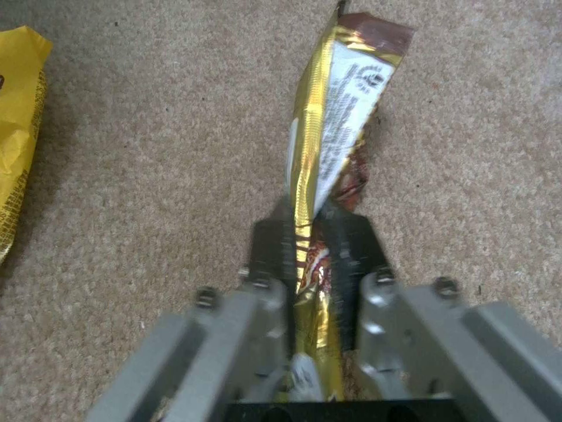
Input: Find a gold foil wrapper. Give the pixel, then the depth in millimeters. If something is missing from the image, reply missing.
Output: (328, 123), 97 millimetres
